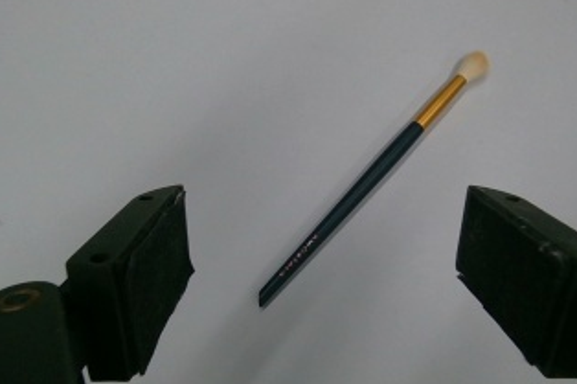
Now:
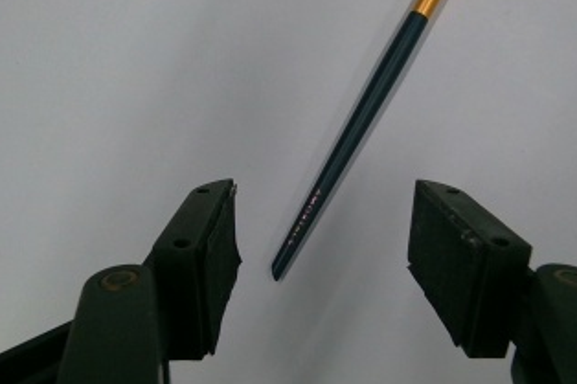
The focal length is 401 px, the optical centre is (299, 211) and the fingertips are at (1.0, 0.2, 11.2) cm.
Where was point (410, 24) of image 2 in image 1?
[411, 130]
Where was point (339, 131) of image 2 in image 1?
[338, 197]
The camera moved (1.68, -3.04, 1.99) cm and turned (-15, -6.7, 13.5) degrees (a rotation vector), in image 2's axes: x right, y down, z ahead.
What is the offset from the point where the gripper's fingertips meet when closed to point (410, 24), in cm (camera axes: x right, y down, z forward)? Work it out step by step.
Same point in image 1: (411, 130)
Lens distortion: small
Without the rotation = (411, 130) rotated by (15, 6.7, -13.5) degrees = (439, -28)
Parallax in y = -28 - 24 = -52 px
Pixels from centre = -28 - 211 = -239 px
Depth = (focal length × move down - pixels from centre × move ahead) / parallax = (401 × (-3.04) - (-239) × 1.99) / (-52) = (-1219.04 - (-475.61)) / (-52) = -743.43 / (-52) = 14.3 cm
Right of the camera = (x - centre x) × depth / focal length = (410 - 299) × 14.3 / 401 = 4.0 cm
Down from the camera = (y - centre y) × depth / focal length = (24 - 211) × 14.3 / 401 = -6.7 cm
Offset = (right, down, depth) - fingertips = (4.0, -6.7, 14.3) - (1.0, 0.2, 11.2) = (3.0, -6.9, 3.1) cm
Between the fingers? no
